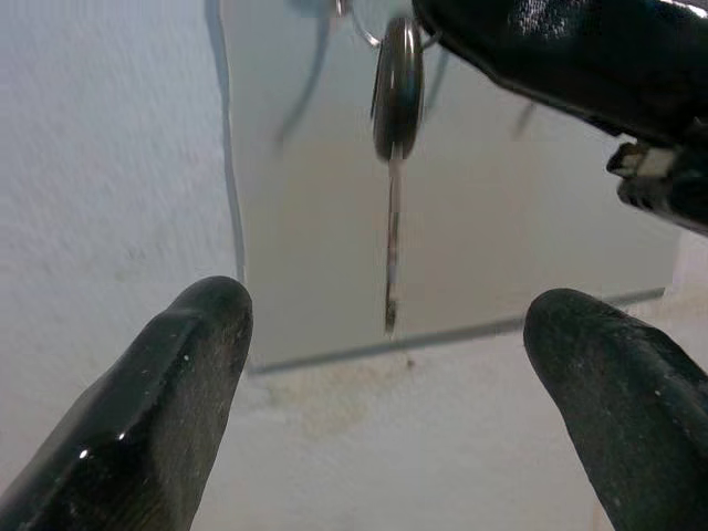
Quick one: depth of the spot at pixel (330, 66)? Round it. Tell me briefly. 0.20 metres, roughly.
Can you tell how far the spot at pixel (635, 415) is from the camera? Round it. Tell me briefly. 0.07 metres from the camera.
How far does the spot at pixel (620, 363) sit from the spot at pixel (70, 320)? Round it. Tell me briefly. About 0.21 metres apart.
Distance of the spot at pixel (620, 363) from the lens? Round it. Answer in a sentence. That's 0.07 metres.
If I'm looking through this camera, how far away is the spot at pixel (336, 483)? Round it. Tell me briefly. Around 0.27 metres.
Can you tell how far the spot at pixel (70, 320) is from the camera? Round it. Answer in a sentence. The depth is 0.20 metres.
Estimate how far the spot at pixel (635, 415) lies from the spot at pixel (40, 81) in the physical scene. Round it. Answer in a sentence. That's roughly 0.21 metres.
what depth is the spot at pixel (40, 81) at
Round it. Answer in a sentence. It's roughly 0.17 metres from the lens.
